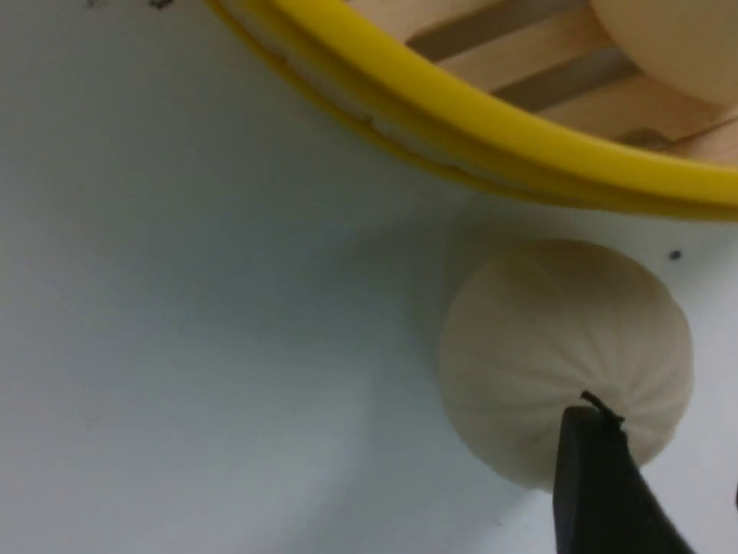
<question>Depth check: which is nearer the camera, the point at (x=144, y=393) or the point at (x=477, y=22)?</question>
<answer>the point at (x=477, y=22)</answer>
